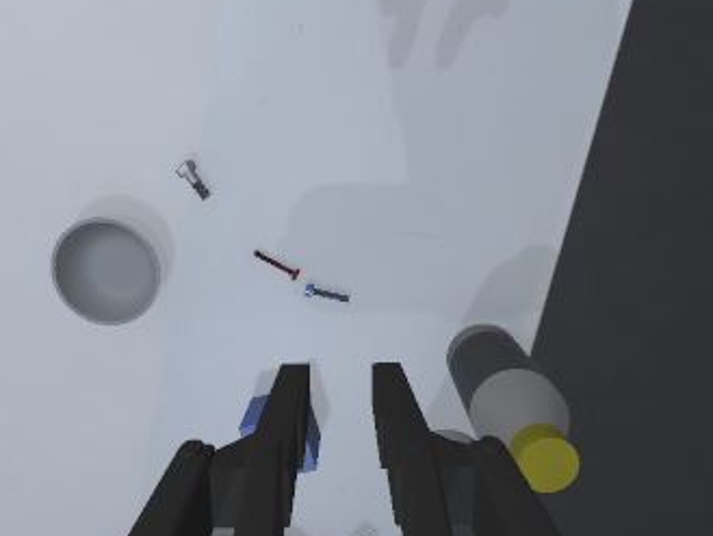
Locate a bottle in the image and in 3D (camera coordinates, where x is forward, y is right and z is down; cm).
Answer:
(514, 404), at (27.3, 8.4, 7.3)

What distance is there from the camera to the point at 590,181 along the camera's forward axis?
1009 millimetres

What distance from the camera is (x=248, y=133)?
339mm

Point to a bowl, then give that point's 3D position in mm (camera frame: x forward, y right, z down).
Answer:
[105, 272], at (359, -185, 3)

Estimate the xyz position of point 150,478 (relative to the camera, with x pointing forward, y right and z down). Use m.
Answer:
(0.401, -0.166, 0.168)

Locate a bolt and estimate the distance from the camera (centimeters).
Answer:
(326, 294), 35.8 centimeters

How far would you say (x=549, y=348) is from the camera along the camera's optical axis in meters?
1.092

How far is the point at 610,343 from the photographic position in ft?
3.574

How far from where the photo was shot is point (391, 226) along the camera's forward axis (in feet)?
1.162

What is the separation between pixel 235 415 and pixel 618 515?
1148 mm

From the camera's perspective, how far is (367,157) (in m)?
0.343

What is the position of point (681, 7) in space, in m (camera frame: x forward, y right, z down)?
(0.935, 0.605, -0.488)

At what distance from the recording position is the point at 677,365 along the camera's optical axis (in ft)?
3.612

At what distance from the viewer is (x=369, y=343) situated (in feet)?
1.229
